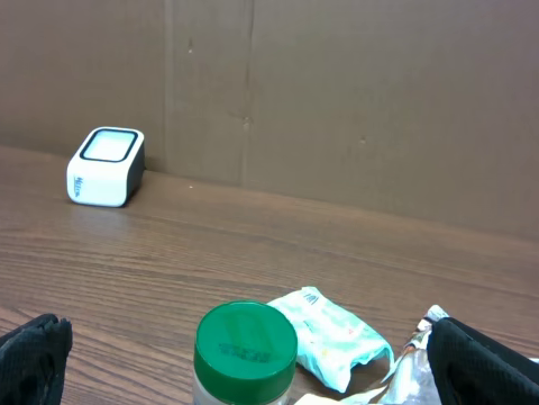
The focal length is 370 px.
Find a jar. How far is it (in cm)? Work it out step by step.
Position in the image: (245, 342)
Edge pixels: (194, 353), (295, 353)
Span in pixels = 295 − 194 = 101 px
Physical span ≈ 6.0 cm
Depth = focal length × physical span / span in pixels = 370 × 6.0 / 101 = 22.0 cm
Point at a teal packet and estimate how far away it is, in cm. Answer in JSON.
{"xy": [340, 343], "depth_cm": 30.3}
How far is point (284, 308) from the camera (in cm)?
34.3
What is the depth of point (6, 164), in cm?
66.3
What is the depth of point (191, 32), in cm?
57.4
